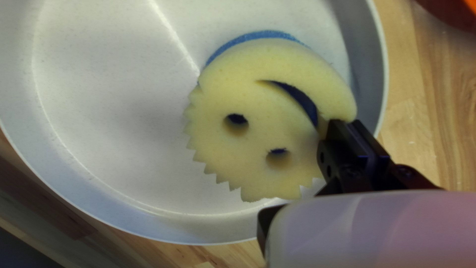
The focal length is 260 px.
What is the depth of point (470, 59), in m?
0.176
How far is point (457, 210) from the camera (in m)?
0.073
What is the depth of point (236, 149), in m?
0.173
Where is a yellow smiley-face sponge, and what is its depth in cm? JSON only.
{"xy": [250, 128], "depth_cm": 16.3}
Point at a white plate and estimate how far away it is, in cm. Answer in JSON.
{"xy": [103, 59], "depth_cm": 17.3}
